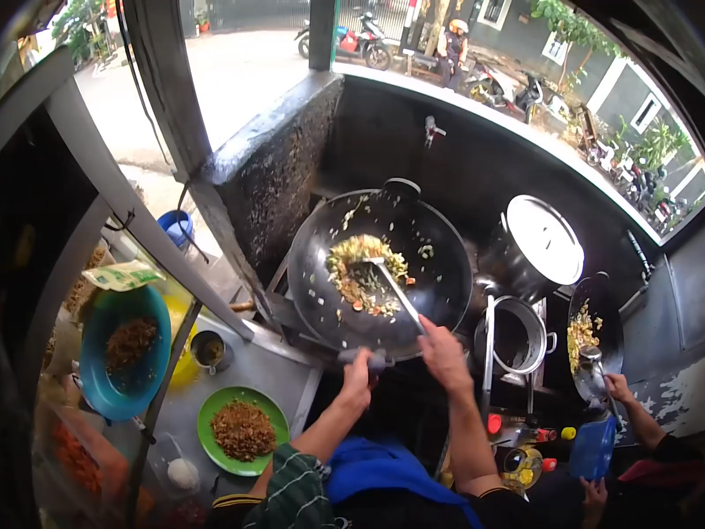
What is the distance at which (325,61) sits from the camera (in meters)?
0.65

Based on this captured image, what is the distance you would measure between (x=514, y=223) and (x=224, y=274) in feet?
5.16

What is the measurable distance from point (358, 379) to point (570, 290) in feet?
2.94

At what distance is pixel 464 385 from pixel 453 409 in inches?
1.79

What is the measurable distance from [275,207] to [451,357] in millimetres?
551

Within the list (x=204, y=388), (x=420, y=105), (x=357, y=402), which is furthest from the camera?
(x=420, y=105)

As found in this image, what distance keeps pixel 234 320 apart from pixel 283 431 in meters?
0.29

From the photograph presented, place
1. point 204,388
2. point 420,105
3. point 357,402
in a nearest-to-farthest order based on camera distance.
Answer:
1. point 357,402
2. point 204,388
3. point 420,105

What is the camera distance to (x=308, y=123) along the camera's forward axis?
635 millimetres

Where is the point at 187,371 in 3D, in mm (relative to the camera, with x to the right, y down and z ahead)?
(-415, 266, 552)

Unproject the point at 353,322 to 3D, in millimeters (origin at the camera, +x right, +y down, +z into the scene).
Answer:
(2, 148, 678)

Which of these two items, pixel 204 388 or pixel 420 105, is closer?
pixel 204 388

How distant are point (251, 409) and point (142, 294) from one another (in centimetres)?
38.5

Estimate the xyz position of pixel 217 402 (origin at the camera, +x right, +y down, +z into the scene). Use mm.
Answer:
(-333, 339, 547)

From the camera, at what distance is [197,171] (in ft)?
1.42

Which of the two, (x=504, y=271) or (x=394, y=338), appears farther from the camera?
(x=504, y=271)

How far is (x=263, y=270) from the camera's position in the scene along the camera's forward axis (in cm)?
74.2

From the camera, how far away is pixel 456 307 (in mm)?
649

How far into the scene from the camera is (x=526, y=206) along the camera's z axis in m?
0.71

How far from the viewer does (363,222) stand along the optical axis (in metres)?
0.80

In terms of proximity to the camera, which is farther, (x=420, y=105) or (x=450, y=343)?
(x=420, y=105)

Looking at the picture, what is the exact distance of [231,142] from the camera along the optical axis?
0.48 meters

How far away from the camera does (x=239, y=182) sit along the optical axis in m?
0.47
